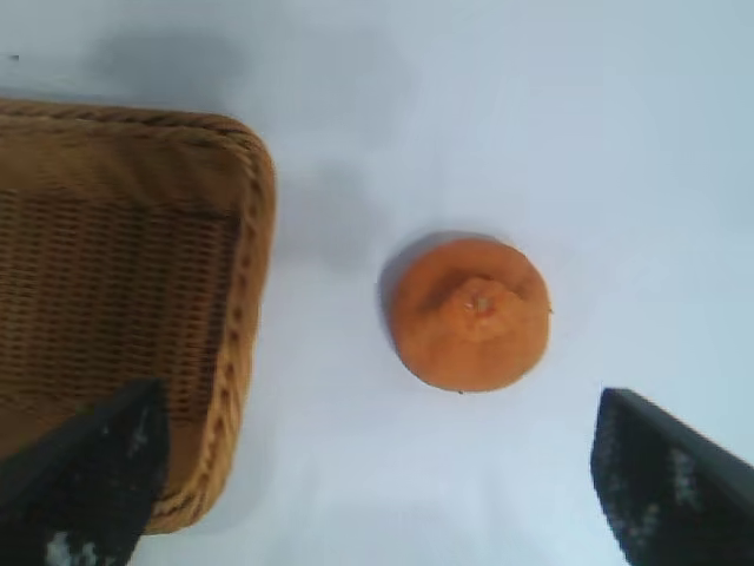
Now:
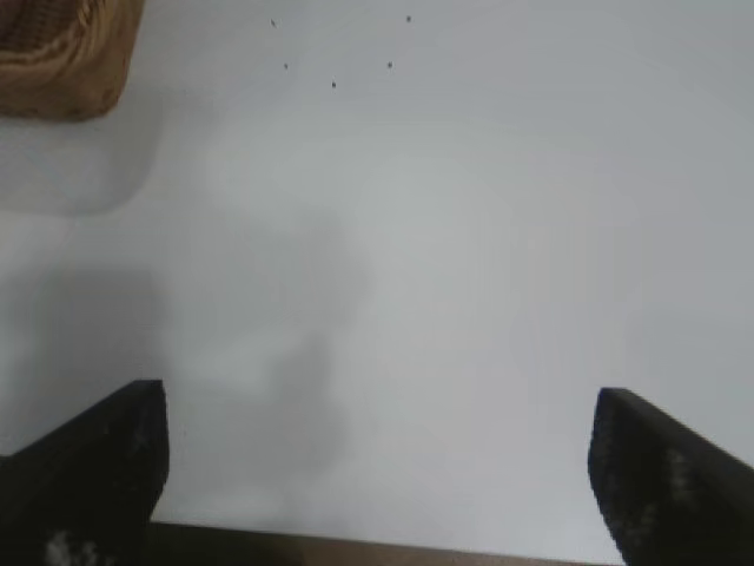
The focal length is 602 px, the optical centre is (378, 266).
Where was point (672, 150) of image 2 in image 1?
out of view
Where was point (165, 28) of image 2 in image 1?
[281, 338]
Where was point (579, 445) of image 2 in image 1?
out of view
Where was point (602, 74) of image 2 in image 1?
out of view
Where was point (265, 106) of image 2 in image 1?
[389, 433]
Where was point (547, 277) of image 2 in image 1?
out of view
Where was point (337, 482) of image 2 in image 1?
out of view
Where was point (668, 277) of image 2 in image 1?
out of view
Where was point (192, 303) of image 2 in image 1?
out of view
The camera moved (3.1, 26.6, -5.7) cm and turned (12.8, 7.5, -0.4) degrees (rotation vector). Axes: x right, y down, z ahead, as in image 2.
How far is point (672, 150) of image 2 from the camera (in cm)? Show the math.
Match in image 1: out of view, so can't triangulate
Depth by eye ~ 37.0 cm
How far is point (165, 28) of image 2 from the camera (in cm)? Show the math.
Match in image 1: (281, 338)
Lens distortion: small
With the camera's turn undone = (281, 338) rotated by (-12.8, -7.5, 0.4) degrees = (189, 484)
Parallax in y = 484 - 28 = 456 px
Pixels from centre = 484 - 266 = 218 px
Depth = (focal length * move down - pixels from centre * move ahead) / parallax = (602 * 26.6 - 218 * (-5.7)) / 456 = (16013.2 - (-1242.6)) / 456 = 17255.8 / 456 = 37.8 cm
